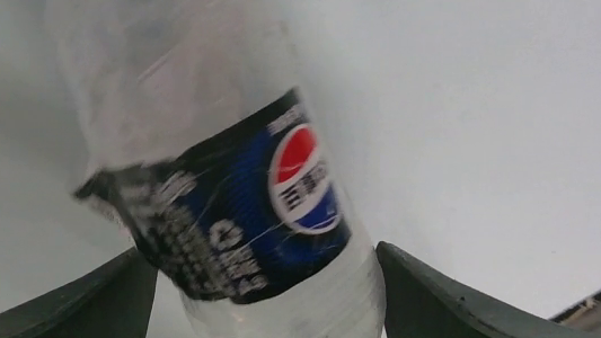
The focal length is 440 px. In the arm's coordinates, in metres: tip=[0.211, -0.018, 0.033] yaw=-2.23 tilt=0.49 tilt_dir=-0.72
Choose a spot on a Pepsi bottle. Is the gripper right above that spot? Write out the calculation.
Pepsi bottle: at (209, 163)
Spot straight below the gripper: (264, 253)
Error right in the picture: about -0.013 m
Error up in the picture: about 0.044 m
Picture right, in the arm's axes = (cos(yaw), sin(yaw)) = (cos(-2.23), sin(-2.23)) = (-0.612, -0.790)
Picture up, in the arm's axes = (-sin(yaw), cos(yaw)) = (0.790, -0.612)
Move = error right * picture right + error up * picture up = -0.013 * (-0.612, -0.790) + 0.044 * (0.790, -0.612) = (0.043, -0.017) m
Target = tip + move = (0.211, -0.018) + (0.043, -0.017) = (0.254, -0.035) m
Distance to move = sqrt(0.043^2 + (-0.017)^2) = 0.046 m
Lined up (within 0.02 m)? 0.046 >= 0.02, so no
